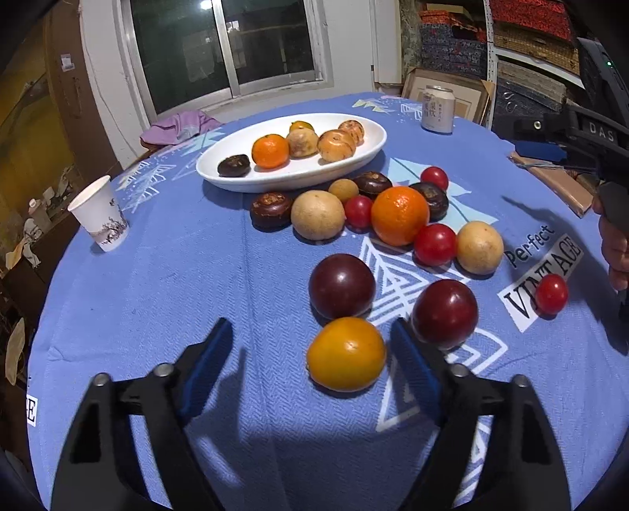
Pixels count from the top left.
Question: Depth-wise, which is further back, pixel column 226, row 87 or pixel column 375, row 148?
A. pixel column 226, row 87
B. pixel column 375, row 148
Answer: A

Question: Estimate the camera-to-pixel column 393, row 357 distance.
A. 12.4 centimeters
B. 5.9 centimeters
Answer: A

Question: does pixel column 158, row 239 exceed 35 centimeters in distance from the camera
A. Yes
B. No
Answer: B

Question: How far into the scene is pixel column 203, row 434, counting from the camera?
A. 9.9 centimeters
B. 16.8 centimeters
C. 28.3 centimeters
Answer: A

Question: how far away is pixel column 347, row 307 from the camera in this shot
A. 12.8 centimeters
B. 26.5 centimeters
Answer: A

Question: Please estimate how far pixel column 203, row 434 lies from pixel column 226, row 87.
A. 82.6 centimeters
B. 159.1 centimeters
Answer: B

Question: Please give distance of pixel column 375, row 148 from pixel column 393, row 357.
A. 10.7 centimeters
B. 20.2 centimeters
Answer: B

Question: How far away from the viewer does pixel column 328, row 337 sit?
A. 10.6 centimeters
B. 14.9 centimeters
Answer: A

